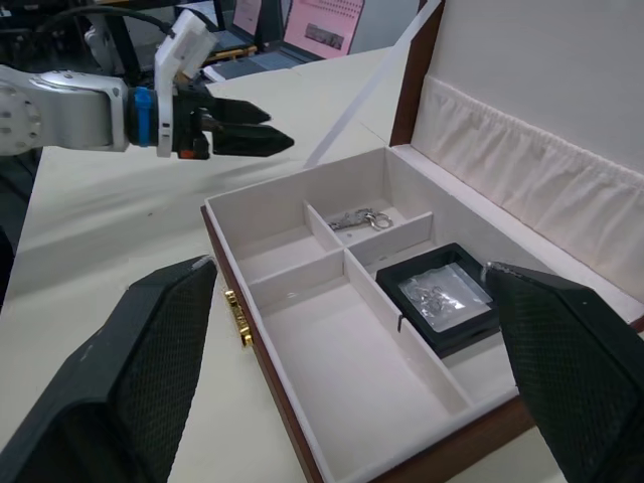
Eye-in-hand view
Prompt: Let me know the depth of the surface at (250, 113). Use cm.
Response: approximately 40.4 centimeters

Prompt: how about the surface at (322, 397), is it farther than 9 centimeters from the camera
Response: yes

Prompt: What's the range from the camera to the surface at (181, 207)? Use cm.
Response: approximately 39.0 centimeters

